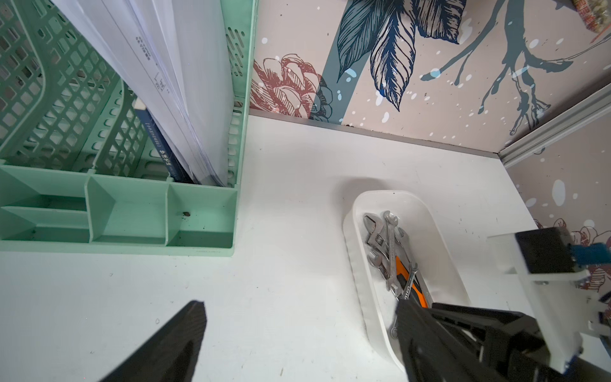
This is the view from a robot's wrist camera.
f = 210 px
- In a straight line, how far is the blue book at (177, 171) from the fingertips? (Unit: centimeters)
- 23.7 cm
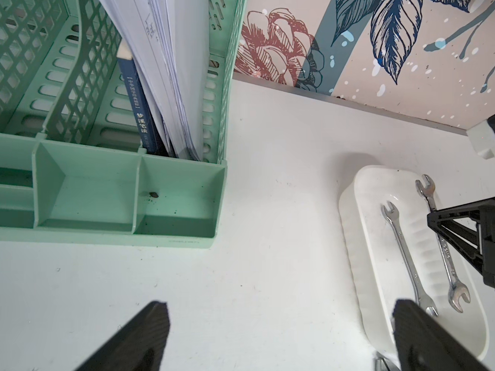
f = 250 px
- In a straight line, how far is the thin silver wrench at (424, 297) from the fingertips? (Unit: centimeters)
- 38.3 cm
